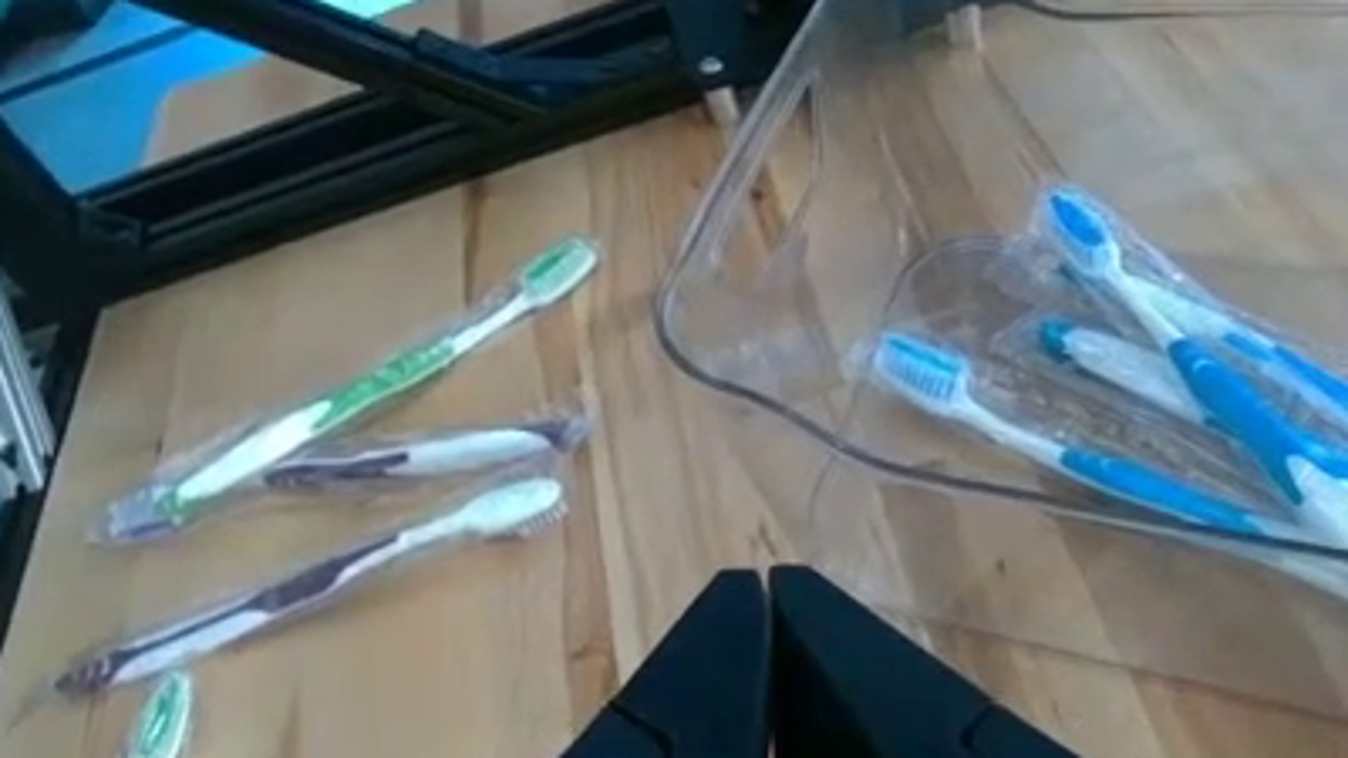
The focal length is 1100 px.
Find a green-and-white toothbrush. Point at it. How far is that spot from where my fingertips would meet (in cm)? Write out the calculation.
Where the fingertips would meet: pixel (781, 602), depth ≈ 10.9 cm
Green-and-white toothbrush: pixel (163, 503), depth ≈ 39.1 cm
Ahead = object depth - fingertip depth = 39.1 - 10.9 = 28.2 cm
Right of the fingertips ≈ -19.4 cm
Down from the fingertips ≈ 1.3 cm
Straight-line distance = √(ahead² + right² + down²) = √(28.2² + (-19.4)² + 1.3²) = 34.3 cm
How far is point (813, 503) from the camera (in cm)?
32.9
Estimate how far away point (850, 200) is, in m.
0.408
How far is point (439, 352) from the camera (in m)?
0.408
